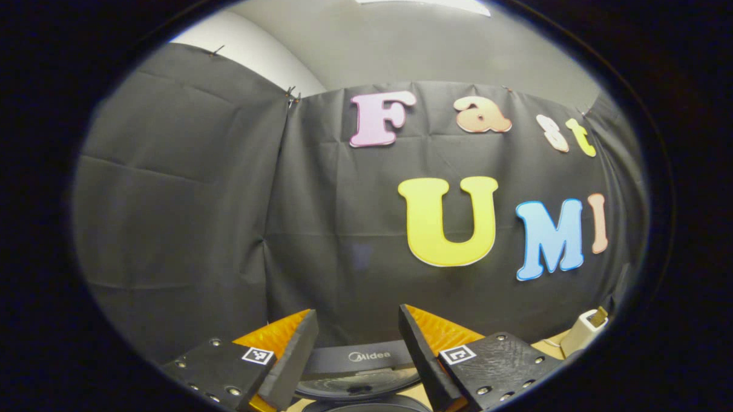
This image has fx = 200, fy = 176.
<question>How far off is the point at (x=212, y=120) from whoever took this picture, in cm? Tell me briefly.</question>
<answer>The point at (x=212, y=120) is at a depth of 51.3 cm.</answer>
<question>How far off is the point at (x=375, y=138) from whoever took this picture, in cm? Answer in a sentence.</question>
<answer>The z-distance from the camera to the point at (x=375, y=138) is 76.9 cm.</answer>
<question>Compute the depth of the point at (x=420, y=146) in camera coordinates. (in cm) Answer in a sentence.</question>
<answer>The point at (x=420, y=146) lies at roughly 71.0 cm from the camera.</answer>
<question>What distance separates the point at (x=451, y=177) from the point at (x=375, y=138), in cm? Answer in a sentence.</question>
<answer>Going straight from the point at (x=451, y=177) to the point at (x=375, y=138) covers 35.7 cm.</answer>
<question>how far is the point at (x=420, y=146) from the point at (x=212, y=120) in real life
(in cm) Answer in a sentence.</question>
<answer>Going straight from the point at (x=212, y=120) to the point at (x=420, y=146) covers 85.6 cm.</answer>
<question>Find the distance between the point at (x=451, y=177) and the camera. (in cm) Answer in a sentence.</question>
<answer>The z-distance from the camera to the point at (x=451, y=177) is 64.0 cm.</answer>
<question>For this image, determine the depth of the point at (x=437, y=341). (in cm) Tell me briefly.</question>
<answer>The point at (x=437, y=341) sits 8.4 cm from the camera.</answer>
<question>Say the depth of the point at (x=324, y=121). (in cm) Answer in a sentence.</question>
<answer>In this image, the depth of the point at (x=324, y=121) is roughly 86.8 cm.</answer>
